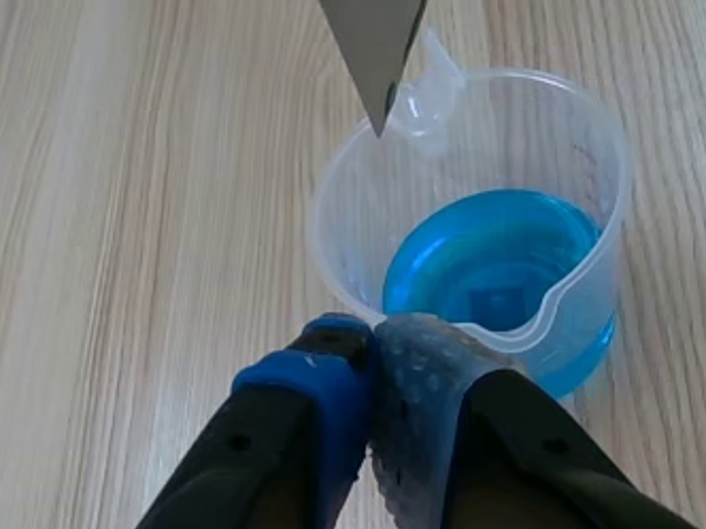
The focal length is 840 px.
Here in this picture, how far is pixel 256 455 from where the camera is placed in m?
0.086

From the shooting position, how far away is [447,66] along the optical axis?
27.9 centimetres

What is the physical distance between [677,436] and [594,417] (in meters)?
0.027

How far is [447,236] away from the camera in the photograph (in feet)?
1.015

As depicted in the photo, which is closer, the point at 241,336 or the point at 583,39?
the point at 241,336

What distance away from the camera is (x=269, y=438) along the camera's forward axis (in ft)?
0.294

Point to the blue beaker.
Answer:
[498, 266]

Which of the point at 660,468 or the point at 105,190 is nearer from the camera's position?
the point at 660,468

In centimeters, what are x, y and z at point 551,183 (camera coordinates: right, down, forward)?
(6.7, -2.7, 29.6)

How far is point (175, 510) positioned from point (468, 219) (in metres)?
0.242

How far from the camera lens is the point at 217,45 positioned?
1.559 feet

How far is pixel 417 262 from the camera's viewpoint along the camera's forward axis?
30.8cm

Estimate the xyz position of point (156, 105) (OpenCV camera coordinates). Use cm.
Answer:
(-10.8, -8.7, 46.5)

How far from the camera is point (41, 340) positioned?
396mm

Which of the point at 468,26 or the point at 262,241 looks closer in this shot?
the point at 262,241

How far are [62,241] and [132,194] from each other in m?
0.044

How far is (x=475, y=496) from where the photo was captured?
10.0 centimetres

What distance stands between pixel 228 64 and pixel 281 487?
0.402 metres
